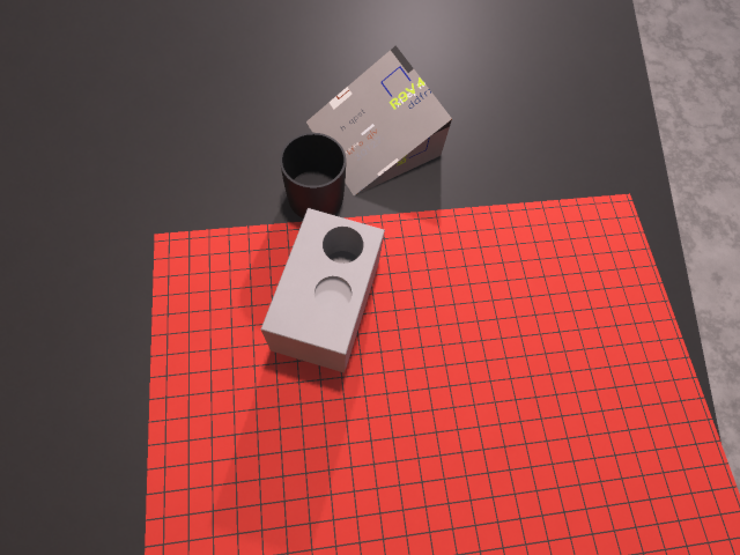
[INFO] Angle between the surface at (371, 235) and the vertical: 90 degrees
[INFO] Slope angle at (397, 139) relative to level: 29 degrees
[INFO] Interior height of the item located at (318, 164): 5 cm
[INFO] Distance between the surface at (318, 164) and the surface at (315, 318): 15 cm
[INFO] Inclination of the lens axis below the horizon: 67 degrees
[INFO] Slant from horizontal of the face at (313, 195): 89 degrees
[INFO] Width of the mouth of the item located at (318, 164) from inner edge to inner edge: 5 cm
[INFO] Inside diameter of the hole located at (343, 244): 3 cm
